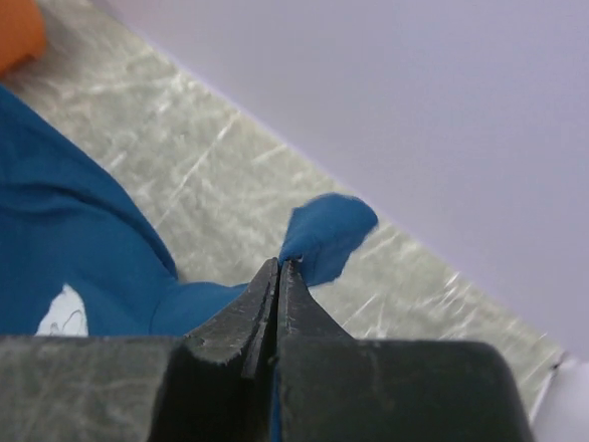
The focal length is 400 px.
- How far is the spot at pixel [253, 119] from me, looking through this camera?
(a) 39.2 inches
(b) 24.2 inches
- b
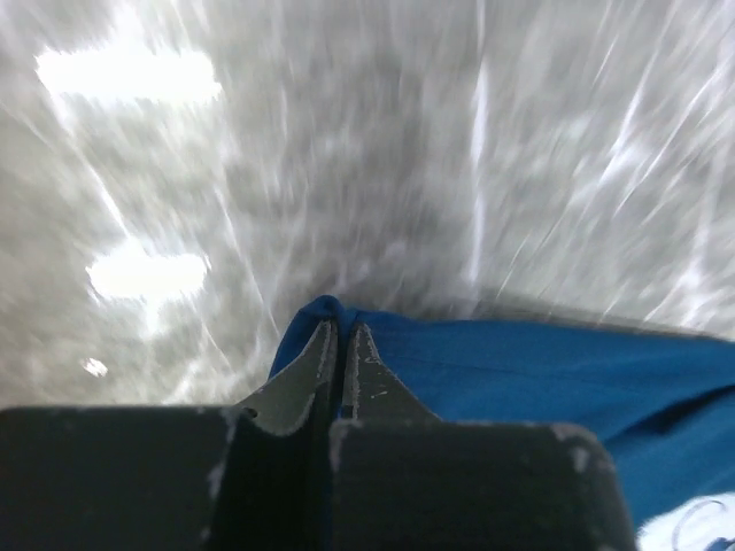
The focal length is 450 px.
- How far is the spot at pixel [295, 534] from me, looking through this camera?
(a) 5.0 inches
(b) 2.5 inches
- b
